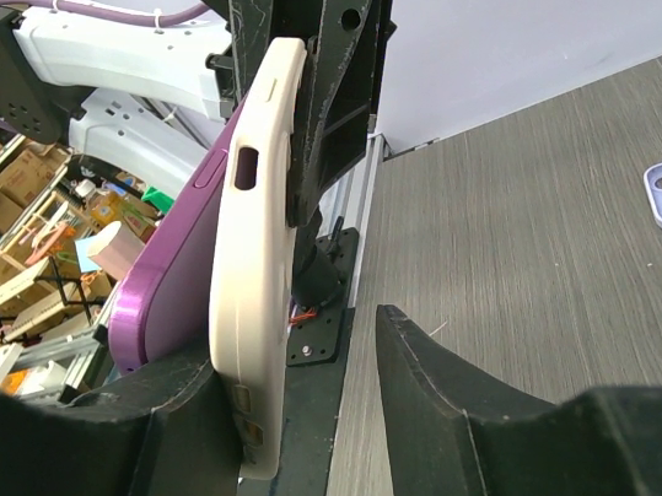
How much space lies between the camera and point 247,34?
0.187 meters

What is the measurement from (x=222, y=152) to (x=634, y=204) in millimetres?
443

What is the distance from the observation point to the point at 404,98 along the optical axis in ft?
2.340

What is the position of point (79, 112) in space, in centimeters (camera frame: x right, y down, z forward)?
(-22.6, -12.2, 42.8)

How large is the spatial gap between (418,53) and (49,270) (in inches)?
107.06

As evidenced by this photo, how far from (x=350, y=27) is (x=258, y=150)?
0.105 m

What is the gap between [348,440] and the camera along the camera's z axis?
0.441m

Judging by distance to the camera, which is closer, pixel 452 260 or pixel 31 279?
pixel 452 260

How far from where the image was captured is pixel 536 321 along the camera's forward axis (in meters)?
0.419

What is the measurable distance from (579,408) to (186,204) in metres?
0.090

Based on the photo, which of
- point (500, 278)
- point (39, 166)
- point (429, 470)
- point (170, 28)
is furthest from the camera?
point (39, 166)

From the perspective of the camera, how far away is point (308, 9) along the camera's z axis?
200mm

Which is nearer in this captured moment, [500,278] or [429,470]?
[429,470]

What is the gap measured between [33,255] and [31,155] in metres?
1.199

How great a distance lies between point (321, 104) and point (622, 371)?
1.032 ft

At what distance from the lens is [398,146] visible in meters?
0.780

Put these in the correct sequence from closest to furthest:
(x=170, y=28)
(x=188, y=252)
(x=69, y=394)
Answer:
(x=188, y=252)
(x=170, y=28)
(x=69, y=394)

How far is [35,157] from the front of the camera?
366.3cm

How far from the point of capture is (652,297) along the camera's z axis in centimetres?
37.7

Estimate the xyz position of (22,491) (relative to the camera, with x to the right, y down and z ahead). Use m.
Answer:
(-0.026, 0.021, 0.039)

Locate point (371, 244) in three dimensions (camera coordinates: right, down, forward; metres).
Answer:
(0.051, -0.004, 0.610)

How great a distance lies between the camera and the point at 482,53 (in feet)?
2.108
